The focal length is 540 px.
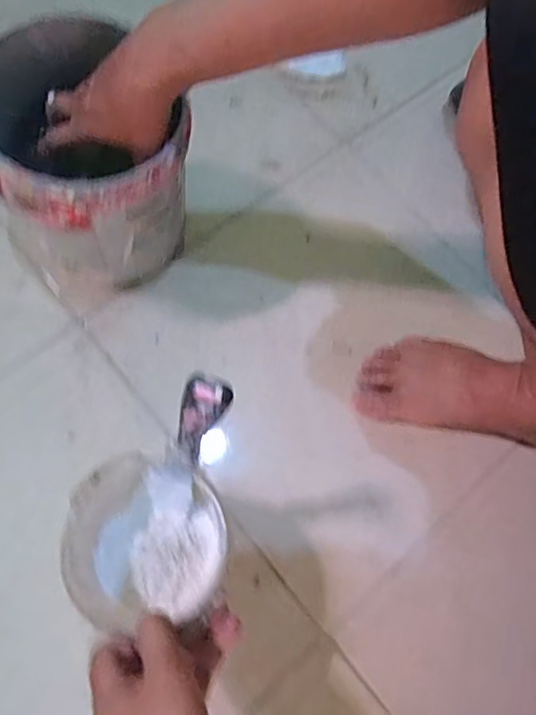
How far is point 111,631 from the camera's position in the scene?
1.231ft

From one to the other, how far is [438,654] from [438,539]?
0.337 ft

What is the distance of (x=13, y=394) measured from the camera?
0.544 m

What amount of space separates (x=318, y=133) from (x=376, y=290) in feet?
0.749

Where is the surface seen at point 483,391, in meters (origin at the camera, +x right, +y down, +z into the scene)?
(0.212, 0.033, 0.542)

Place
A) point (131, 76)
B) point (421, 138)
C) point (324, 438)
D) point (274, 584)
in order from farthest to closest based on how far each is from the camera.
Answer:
point (421, 138), point (324, 438), point (274, 584), point (131, 76)

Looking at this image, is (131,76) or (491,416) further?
(491,416)

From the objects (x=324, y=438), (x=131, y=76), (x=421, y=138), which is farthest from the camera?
(x=421, y=138)

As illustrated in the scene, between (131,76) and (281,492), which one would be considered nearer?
(131,76)

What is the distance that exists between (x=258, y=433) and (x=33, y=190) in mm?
318

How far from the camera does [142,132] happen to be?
0.403 m

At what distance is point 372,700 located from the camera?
505 millimetres

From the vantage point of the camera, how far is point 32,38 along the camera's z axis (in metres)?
0.449

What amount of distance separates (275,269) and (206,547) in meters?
0.316

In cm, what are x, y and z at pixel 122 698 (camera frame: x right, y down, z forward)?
(-8.4, 19.7, 31.0)

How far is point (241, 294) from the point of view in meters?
0.606

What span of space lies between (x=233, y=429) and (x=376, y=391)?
0.155 meters

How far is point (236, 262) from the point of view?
61.0cm

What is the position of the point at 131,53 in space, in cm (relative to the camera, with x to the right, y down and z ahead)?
(-9.6, -21.4, 36.8)

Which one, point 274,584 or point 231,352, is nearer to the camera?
point 274,584

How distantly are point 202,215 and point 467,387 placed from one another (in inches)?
13.59

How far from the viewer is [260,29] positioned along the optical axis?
345mm

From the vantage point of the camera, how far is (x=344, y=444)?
1.897ft
